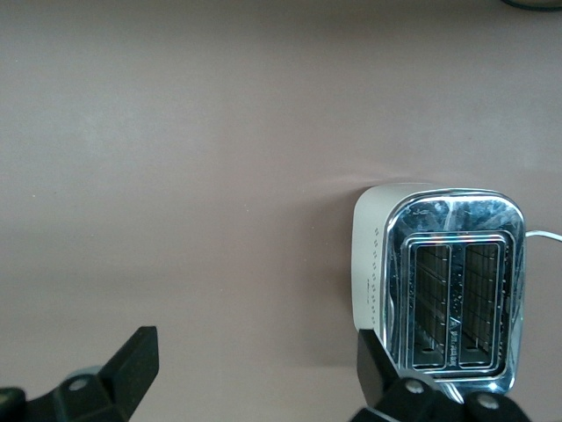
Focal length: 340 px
Give the depth of the toaster at (438, 282) relative to the camera.
Answer:
~37 cm
Give the depth of the point at (384, 385) relative to the camera.
Answer:
~11 cm
Give the depth of the point at (285, 195) relative to the camera.
Answer:
~52 cm
Give the depth of the point at (241, 187) relative to the camera.
Answer:
~52 cm
Give the depth of the point at (477, 332) relative to the camera.
Answer:
~39 cm
Give the depth of the point at (248, 149) relative to the camera.
Answer:
~51 cm
Guess how far the point at (541, 272) is from the lens.
Answer:
~55 cm
